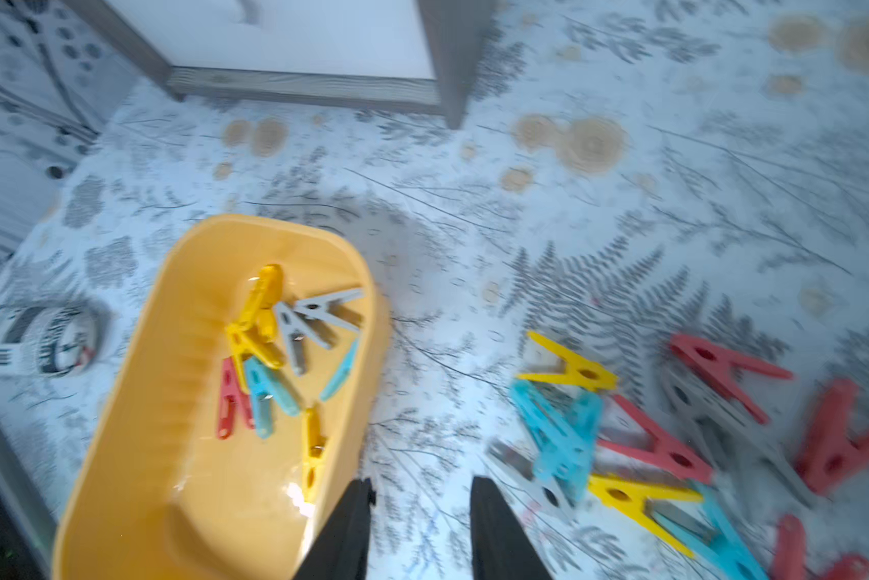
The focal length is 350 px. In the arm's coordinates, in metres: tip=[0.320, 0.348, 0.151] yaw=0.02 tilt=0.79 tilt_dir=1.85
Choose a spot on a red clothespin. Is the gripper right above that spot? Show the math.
Red clothespin: pixel (818, 459)
Going straight down, the gripper lands at: (472, 449)
Offset right in the picture ~ 0.170 m
Offset up in the picture ~ 0.003 m
Picture right, in the arm's axes = (cos(yaw), sin(yaw)) = (cos(0.02), sin(0.02)) = (1.000, 0.020)
Picture up, in the arm's axes = (-sin(yaw), cos(yaw)) = (-0.020, 1.000)
Move = offset right * picture right + offset up * picture up = 0.170 * (1.000, 0.020) + 0.003 * (-0.020, 1.000) = (0.170, 0.006) m
Target = tip + move = (0.320, 0.348) + (0.170, 0.006) = (0.490, 0.354) m
Distance to move = sqrt(0.170**2 + 0.006**2) = 0.170 m
Lined up (within 0.02 m)? 0.170 >= 0.02, so no
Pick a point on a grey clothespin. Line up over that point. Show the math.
Grey clothespin: pixel (313, 308)
Going straight down, the gripper lands at: (472, 449)
Offset right in the picture ~ -0.115 m
Offset up in the picture ~ 0.090 m
Picture right, in the arm's axes = (cos(yaw), sin(yaw)) = (cos(0.02), sin(0.02)) = (1.000, 0.020)
Picture up, in the arm's axes = (-sin(yaw), cos(yaw)) = (-0.020, 1.000)
Move = offset right * picture right + offset up * picture up = -0.115 * (1.000, 0.020) + 0.090 * (-0.020, 1.000) = (-0.117, 0.088) m
Target = tip + move = (0.320, 0.348) + (-0.117, 0.088) = (0.203, 0.436) m
Distance to move = sqrt((-0.117)**2 + 0.088**2) = 0.146 m
Lined up to begin with (within 0.02 m)? 0.146 >= 0.02, so no
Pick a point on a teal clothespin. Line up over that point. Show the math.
Teal clothespin: pixel (726, 553)
Going straight down, the gripper lands at: (472, 449)
Offset right in the picture ~ 0.124 m
Offset up in the picture ~ -0.039 m
Picture right, in the arm's axes = (cos(yaw), sin(yaw)) = (cos(0.02), sin(0.02)) = (1.000, 0.020)
Picture up, in the arm's axes = (-sin(yaw), cos(yaw)) = (-0.020, 1.000)
Move = offset right * picture right + offset up * picture up = 0.124 * (1.000, 0.020) + (-0.039) * (-0.020, 1.000) = (0.125, -0.037) m
Target = tip + move = (0.320, 0.348) + (0.125, -0.037) = (0.445, 0.311) m
Distance to move = sqrt(0.125**2 + (-0.037)**2) = 0.130 m
Lined up to begin with (within 0.02 m)? 0.130 >= 0.02, so no
